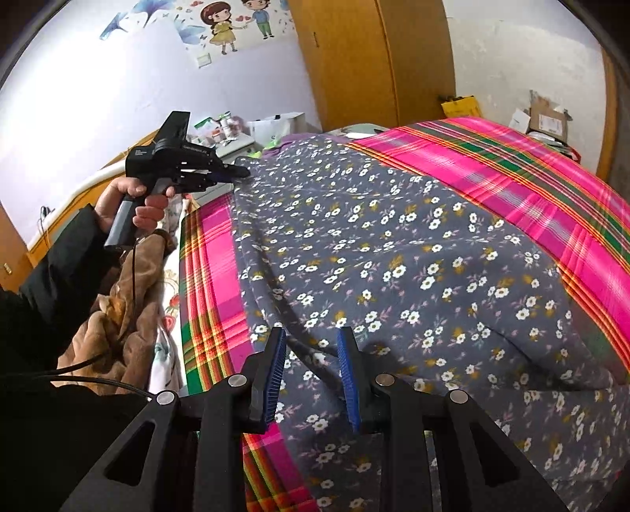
Give me the range from the camera to the brown blanket at 121,315. (Unit: cm) 53.7 centimetres
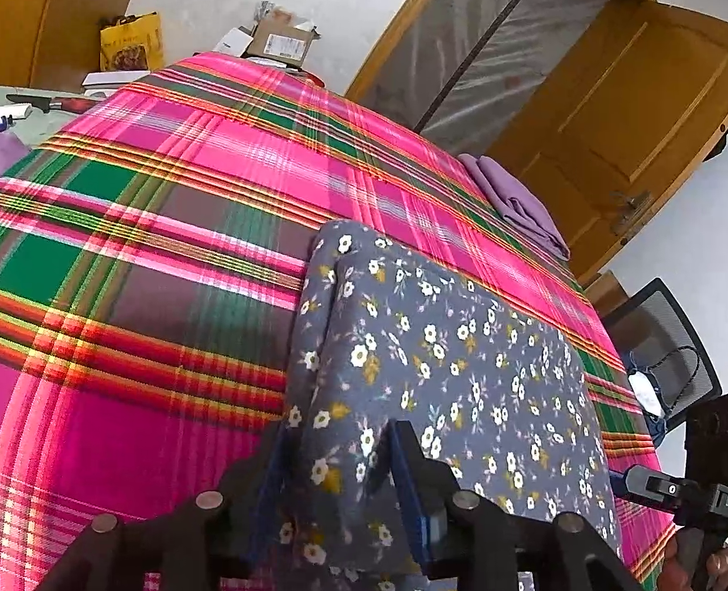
Give me the range from the camera to the spot at pixel 40,282. (Unit: cm) 10.9 centimetres
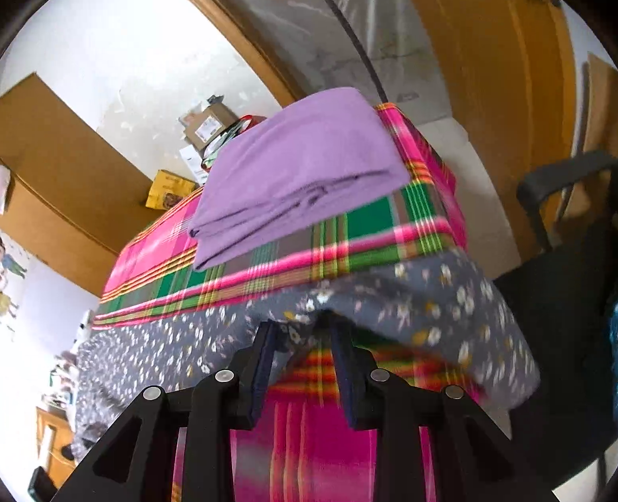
Give me the range from the camera to the folded lilac garment at 302,170. (Unit: cm) 19.5 centimetres
